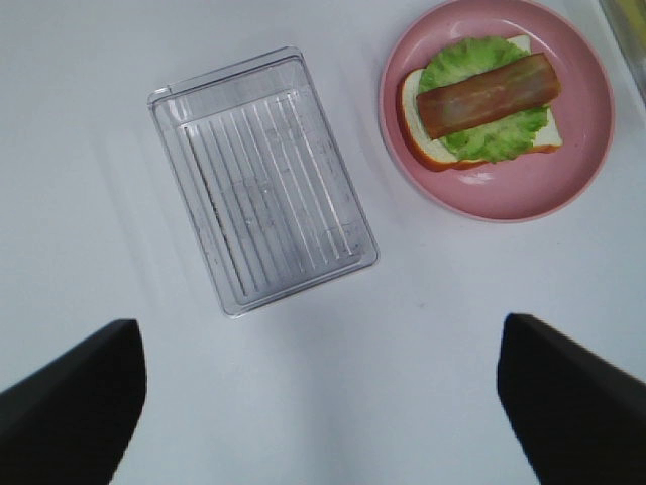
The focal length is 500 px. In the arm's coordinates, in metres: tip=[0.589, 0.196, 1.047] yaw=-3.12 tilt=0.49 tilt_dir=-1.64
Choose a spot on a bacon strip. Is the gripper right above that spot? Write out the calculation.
Bacon strip: pixel (508, 90)
Where the gripper would land: (295, 300)
Offset right in the image ≈ 0.181 m
Offset up in the image ≈ 0.184 m
Image right, in the arm's axes = (cos(yaw), sin(yaw)) = (cos(-3.12), sin(-3.12)) = (-1.000, -0.022)
Image up, in the arm's axes = (-sin(yaw), cos(yaw)) = (0.022, -1.000)
Move = offset right × image right + offset up × image up = 0.181 × (-1.000, -0.022) + 0.184 × (0.022, -1.000) = (-0.177, -0.188) m
Goal = tip + move = (0.589, 0.196) + (-0.177, -0.188) = (0.412, 0.008) m
Length of the move = √((-0.177)² + (-0.188)²) = 0.258 m
Lined up (within 0.02 m)? 0.258 ≥ 0.02, so no
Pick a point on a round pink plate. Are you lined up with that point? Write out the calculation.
Round pink plate: pixel (526, 187)
Where the gripper would land: (295, 300)
Offset right in the image ≈ 0.208 m
Offset up in the image ≈ 0.105 m
Image right, in the arm's axes = (cos(yaw), sin(yaw)) = (cos(-3.12), sin(-3.12)) = (-1.000, -0.022)
Image up, in the arm's axes = (-sin(yaw), cos(yaw)) = (0.022, -1.000)
Move = offset right × image right + offset up × image up = 0.208 × (-1.000, -0.022) + 0.105 × (0.022, -1.000) = (-0.206, -0.110) m
Goal = tip + move = (0.589, 0.196) + (-0.206, -0.110) = (0.383, 0.086) m
Length of the move = √((-0.206)² + (-0.110)²) = 0.234 m
Lined up (within 0.02 m)? 0.234 ≥ 0.02, so no
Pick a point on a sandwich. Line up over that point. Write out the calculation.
Sandwich: pixel (471, 110)
Where the gripper would land: (295, 300)
Offset right in the image ≈ 0.149 m
Offset up in the image ≈ 0.165 m
Image right, in the arm's axes = (cos(yaw), sin(yaw)) = (cos(-3.12), sin(-3.12)) = (-1.000, -0.022)
Image up, in the arm's axes = (-sin(yaw), cos(yaw)) = (0.022, -1.000)
Move = offset right × image right + offset up × image up = 0.149 × (-1.000, -0.022) + 0.165 × (0.022, -1.000) = (-0.145, -0.168) m
Goal = tip + move = (0.589, 0.196) + (-0.145, -0.168) = (0.444, 0.028) m
Length of the move = √((-0.145)² + (-0.168)²) = 0.222 m
Lined up before the move (within 0.02 m)? 0.222 ≥ 0.02, so no
